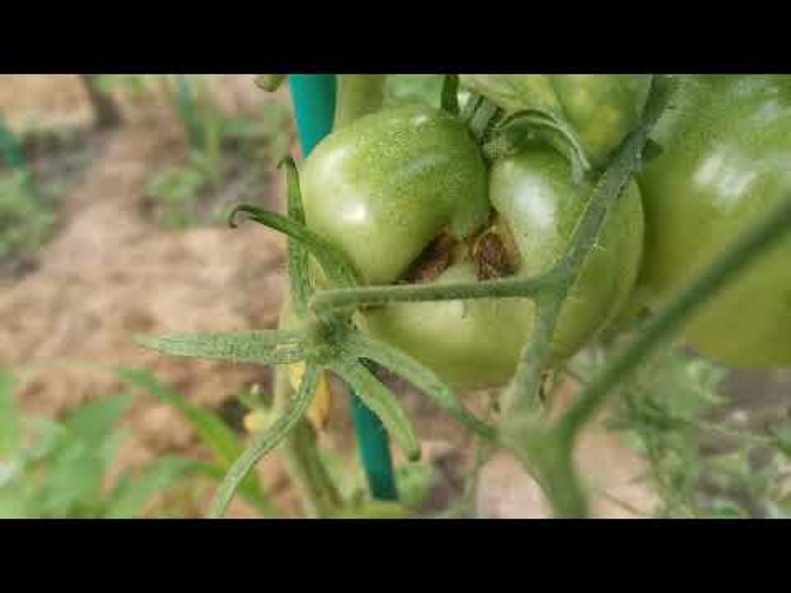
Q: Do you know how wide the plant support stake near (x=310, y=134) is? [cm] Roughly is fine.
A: 1 cm.
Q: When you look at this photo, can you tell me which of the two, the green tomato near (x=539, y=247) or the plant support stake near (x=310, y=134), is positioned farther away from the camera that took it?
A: The plant support stake.
